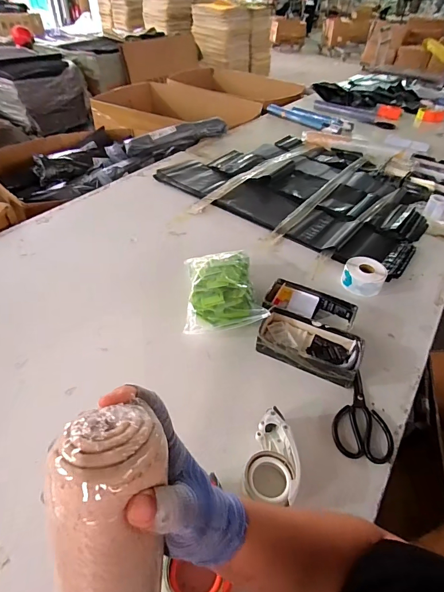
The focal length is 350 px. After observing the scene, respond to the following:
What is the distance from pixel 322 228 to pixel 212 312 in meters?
0.54

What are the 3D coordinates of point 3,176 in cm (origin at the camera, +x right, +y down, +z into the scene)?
(-95.5, -52.1, 154.0)

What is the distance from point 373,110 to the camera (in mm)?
2035

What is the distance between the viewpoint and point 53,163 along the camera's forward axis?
1.55m

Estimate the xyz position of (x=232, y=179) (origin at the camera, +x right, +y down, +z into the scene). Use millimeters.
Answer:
(41, -452, 1363)

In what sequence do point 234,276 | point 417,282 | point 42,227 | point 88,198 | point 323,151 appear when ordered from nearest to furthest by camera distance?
point 234,276 → point 417,282 → point 42,227 → point 88,198 → point 323,151

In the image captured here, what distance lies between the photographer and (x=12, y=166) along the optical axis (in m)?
1.60

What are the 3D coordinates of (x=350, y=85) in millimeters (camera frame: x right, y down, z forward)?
(896, -1466, 2447)

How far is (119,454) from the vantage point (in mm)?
203

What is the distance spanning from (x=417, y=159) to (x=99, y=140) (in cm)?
156.1

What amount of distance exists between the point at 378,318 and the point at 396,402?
224mm

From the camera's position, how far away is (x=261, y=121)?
6.492 ft

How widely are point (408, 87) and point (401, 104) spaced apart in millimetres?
250

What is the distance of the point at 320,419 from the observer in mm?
683

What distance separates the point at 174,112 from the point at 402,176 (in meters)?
1.61

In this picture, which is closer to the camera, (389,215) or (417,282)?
(417,282)

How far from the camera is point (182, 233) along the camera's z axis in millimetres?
1116

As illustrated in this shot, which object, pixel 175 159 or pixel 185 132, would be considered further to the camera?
pixel 185 132

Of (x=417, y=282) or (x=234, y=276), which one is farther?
(x=417, y=282)

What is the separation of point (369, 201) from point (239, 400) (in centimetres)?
92.6

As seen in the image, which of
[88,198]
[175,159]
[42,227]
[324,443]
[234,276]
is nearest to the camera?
[324,443]

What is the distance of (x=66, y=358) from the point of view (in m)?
0.75

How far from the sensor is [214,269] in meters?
0.88
